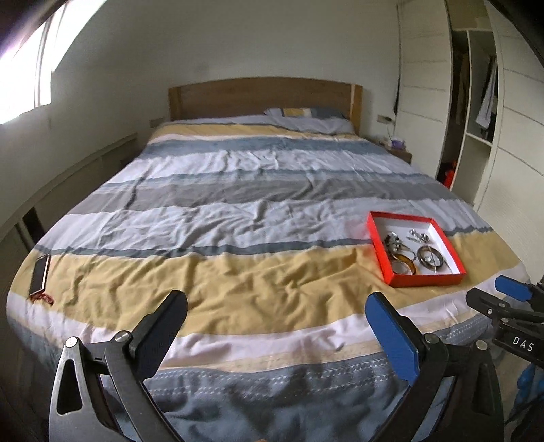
### What's the 3D distance the spot at <150, 156> to the spot at <424, 87> in m? Format: JSON
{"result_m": 2.30}

### Looking at this photo, would you say the spot at <150, 156> is nearer to the camera than the spot at <209, 91>? Format: JSON
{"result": true}

### which one closer to camera, the spot at <451, 201> or the spot at <283, 92>? Format: JSON
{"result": "spot at <451, 201>"}

### From the camera, how far is the spot at <378, 159> in m? Format: JSON
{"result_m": 0.99}

